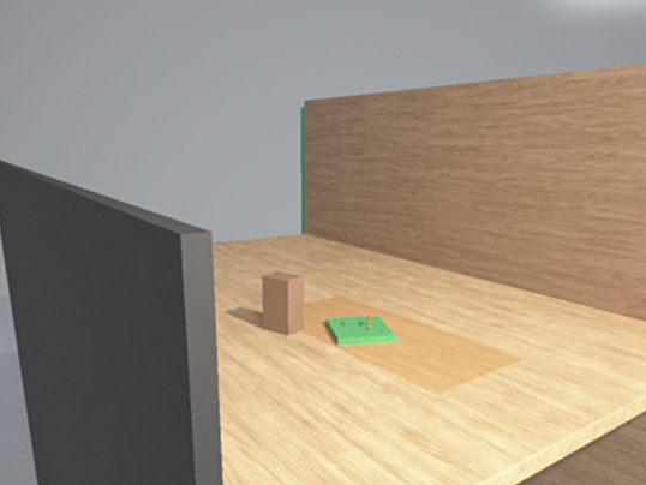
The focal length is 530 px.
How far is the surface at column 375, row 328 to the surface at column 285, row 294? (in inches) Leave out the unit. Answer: 8
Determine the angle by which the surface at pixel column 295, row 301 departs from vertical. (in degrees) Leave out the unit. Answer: 0
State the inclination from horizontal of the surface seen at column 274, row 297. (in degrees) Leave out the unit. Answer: 90
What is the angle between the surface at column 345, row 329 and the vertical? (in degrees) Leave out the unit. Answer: 88
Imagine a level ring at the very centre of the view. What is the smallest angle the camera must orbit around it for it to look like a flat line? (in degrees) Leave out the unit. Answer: 10
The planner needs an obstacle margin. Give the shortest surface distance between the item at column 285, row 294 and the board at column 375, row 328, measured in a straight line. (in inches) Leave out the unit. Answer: 2
